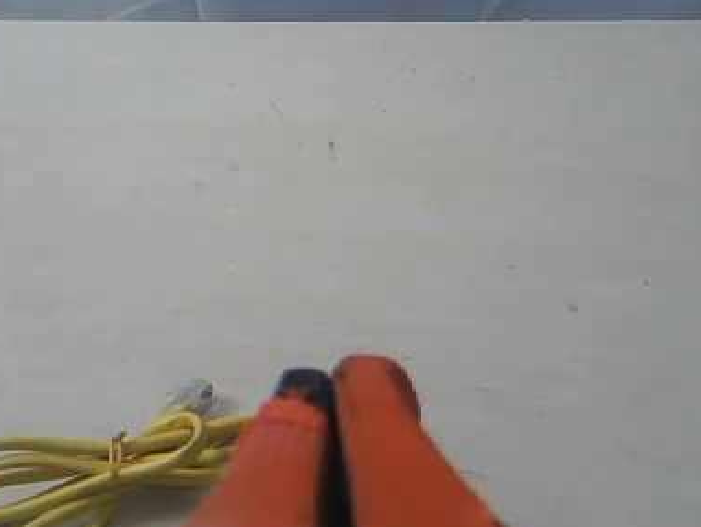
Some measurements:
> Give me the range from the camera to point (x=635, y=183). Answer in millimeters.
478 millimeters
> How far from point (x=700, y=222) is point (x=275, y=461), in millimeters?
403 millimeters
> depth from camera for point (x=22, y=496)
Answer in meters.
0.338 meters
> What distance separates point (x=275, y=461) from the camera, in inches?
3.6 inches
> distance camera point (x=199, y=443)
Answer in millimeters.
323 millimeters
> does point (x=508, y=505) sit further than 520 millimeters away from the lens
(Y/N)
N
